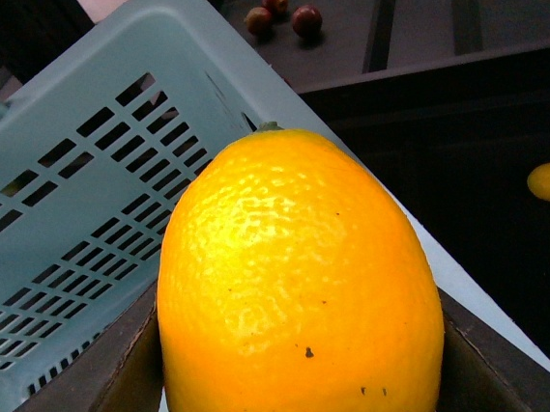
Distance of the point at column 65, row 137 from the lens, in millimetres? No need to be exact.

about 224mm

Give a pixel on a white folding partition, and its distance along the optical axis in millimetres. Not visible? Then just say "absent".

absent

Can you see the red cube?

no

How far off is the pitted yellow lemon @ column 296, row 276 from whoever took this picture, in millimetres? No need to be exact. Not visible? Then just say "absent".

about 65mm

